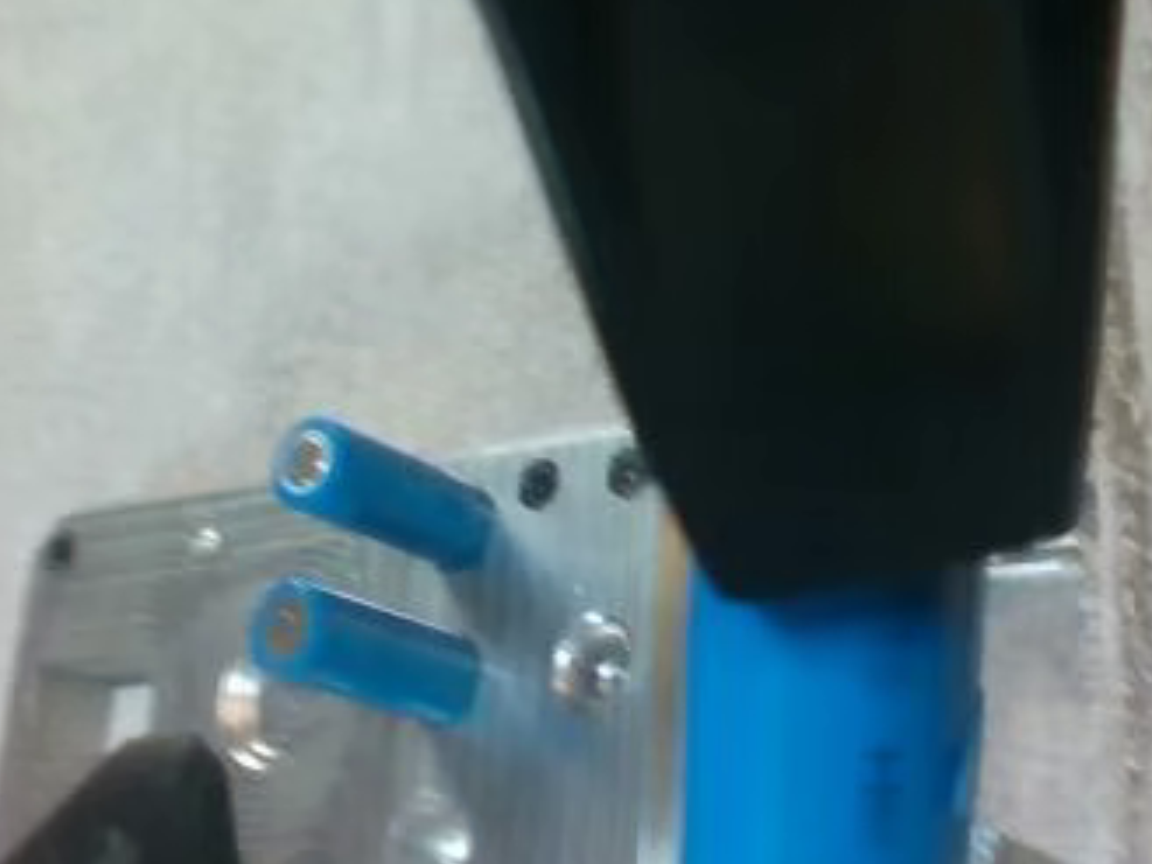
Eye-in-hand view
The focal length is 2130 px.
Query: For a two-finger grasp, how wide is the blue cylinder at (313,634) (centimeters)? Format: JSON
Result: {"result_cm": 1.6}
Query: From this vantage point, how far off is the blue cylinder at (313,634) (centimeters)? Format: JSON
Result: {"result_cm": 38.5}
